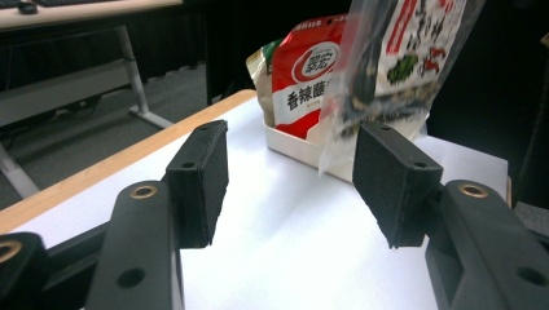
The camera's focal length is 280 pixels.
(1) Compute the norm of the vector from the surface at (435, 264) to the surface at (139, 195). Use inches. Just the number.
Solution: 3.2
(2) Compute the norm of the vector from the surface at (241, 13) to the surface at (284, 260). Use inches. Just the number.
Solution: 53.9
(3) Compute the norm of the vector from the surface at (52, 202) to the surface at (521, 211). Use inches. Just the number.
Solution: 67.5
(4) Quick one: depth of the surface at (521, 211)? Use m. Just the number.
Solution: 1.286
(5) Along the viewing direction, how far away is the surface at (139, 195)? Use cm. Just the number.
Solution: 7.3
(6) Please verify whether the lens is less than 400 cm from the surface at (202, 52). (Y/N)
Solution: Y
